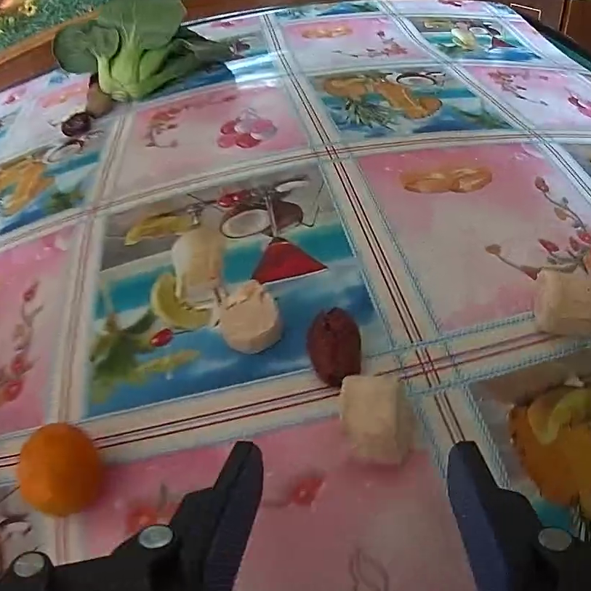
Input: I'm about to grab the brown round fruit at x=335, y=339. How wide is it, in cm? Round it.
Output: 2 centimeters
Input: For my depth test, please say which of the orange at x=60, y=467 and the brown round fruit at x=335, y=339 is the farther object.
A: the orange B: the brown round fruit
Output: B: the brown round fruit
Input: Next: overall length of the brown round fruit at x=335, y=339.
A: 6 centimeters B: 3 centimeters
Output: B: 3 centimeters
